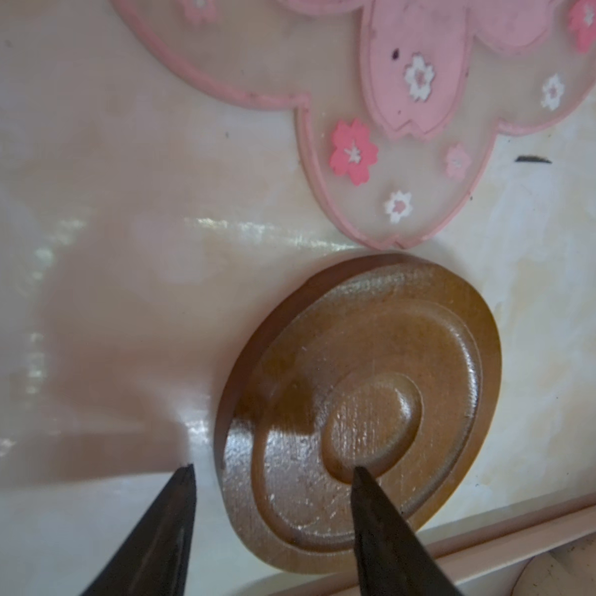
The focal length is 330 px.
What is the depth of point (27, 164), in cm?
6.9
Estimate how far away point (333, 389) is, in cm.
10.1
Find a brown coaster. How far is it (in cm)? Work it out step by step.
Pixel: (364, 379)
Edge pixels: (258, 556), (448, 270)
Apparent size = √((448 − 258)² + (556 − 270)²) = 343 px
Real size ≈ 10.5 cm
Depth = focal length × real size ÷ apparent size = 330 × 10.5 ÷ 343 = 10.1 cm
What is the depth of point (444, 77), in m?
0.096
